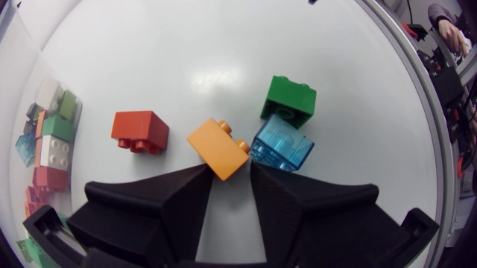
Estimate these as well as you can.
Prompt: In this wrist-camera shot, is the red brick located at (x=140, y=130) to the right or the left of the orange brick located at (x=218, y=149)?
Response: left

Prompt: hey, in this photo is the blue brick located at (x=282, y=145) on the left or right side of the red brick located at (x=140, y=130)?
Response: right

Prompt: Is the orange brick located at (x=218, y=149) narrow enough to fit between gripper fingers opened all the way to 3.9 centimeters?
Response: yes

